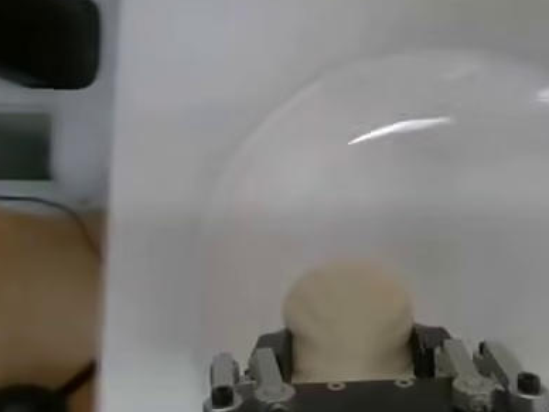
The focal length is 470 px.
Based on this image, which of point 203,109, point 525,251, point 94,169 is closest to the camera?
point 525,251

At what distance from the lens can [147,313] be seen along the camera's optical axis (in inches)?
12.55

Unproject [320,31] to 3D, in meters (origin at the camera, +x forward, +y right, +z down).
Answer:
(0.331, 0.033, -0.121)

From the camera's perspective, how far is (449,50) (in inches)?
12.55

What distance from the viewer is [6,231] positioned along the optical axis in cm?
109.4

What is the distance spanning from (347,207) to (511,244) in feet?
0.370

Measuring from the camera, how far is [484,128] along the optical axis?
0.299 metres

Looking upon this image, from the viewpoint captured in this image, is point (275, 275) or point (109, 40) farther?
point (109, 40)

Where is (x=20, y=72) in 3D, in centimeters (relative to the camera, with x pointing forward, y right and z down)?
(81.5, -40.7, -21.3)

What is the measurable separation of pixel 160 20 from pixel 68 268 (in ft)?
2.804

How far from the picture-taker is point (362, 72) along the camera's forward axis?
31.8 centimetres

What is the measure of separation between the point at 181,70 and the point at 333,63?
0.105 m

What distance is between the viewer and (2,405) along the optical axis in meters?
0.997

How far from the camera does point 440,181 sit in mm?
302

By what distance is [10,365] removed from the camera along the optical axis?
1060 mm

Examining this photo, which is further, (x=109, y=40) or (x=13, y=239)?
(x=13, y=239)

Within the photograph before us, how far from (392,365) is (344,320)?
0.029 meters

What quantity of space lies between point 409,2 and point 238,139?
0.508 ft

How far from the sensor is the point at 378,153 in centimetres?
30.7

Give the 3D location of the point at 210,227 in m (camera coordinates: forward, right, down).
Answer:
(0.309, -0.041, 0.014)

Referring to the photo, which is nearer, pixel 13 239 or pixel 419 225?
pixel 419 225

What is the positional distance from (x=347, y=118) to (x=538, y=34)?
15.1 cm

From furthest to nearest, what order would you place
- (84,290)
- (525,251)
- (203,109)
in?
(84,290) > (203,109) > (525,251)
